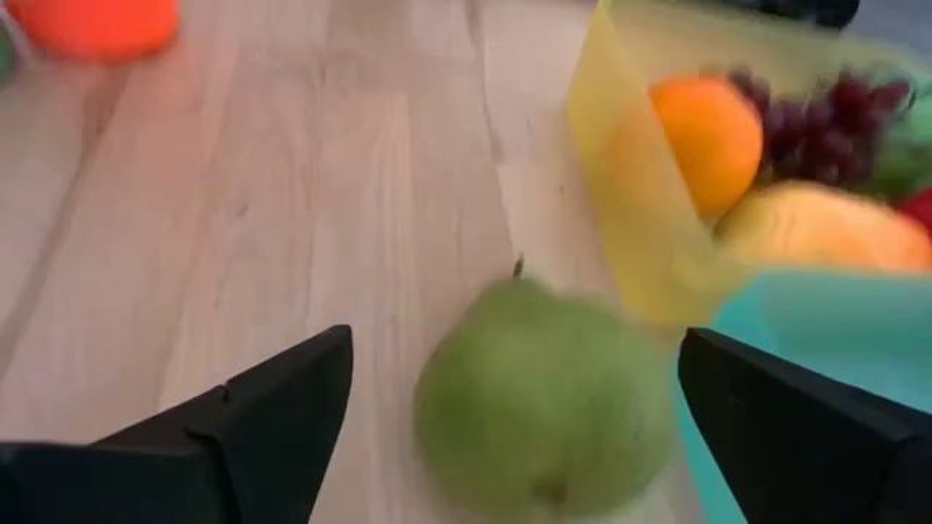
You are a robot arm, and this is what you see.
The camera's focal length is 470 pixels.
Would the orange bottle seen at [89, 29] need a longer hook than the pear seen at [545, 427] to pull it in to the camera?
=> yes
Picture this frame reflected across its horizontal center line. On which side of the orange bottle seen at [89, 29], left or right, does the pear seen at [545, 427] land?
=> right
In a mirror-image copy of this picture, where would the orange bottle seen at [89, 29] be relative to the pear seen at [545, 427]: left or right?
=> right
